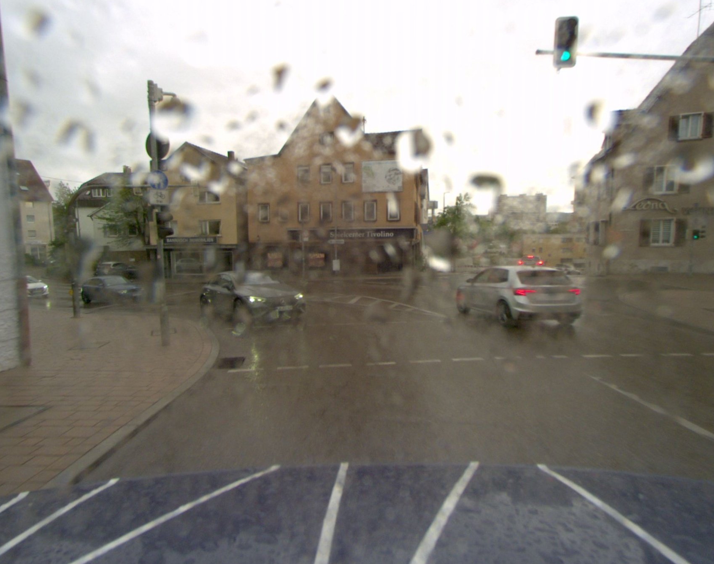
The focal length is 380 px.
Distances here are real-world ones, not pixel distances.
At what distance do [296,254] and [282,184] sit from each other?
5.70m

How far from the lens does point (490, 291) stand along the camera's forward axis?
9.90 metres

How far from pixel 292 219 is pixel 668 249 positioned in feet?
83.5

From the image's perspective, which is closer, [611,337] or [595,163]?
[611,337]

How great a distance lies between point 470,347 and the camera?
25.0 ft

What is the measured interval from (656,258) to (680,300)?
43.3ft

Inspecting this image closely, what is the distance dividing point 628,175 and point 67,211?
99.0 feet

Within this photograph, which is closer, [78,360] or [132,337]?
[78,360]

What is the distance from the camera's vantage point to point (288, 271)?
31498 millimetres

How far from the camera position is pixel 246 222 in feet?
109

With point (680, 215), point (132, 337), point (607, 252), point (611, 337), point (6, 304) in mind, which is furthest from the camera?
point (607, 252)

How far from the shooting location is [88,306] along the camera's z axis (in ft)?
66.1

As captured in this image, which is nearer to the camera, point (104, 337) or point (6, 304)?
point (6, 304)

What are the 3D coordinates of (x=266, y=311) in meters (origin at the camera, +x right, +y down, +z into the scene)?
(-2.49, 0.78, 10.37)

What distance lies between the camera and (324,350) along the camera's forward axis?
7550 millimetres

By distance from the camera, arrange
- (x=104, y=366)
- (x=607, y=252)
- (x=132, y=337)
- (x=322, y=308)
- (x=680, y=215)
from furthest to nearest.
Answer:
1. (x=607, y=252)
2. (x=680, y=215)
3. (x=322, y=308)
4. (x=132, y=337)
5. (x=104, y=366)

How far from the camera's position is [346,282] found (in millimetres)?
24821

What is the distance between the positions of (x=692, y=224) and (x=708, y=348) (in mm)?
21630

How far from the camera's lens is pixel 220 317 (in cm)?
1338

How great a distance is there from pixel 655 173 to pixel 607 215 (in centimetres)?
362

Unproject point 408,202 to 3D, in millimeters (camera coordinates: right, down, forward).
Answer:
(3728, -5931, 28593)

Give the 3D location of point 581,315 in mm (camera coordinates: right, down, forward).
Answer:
(4526, 664, 7975)

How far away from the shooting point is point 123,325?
12.3 metres
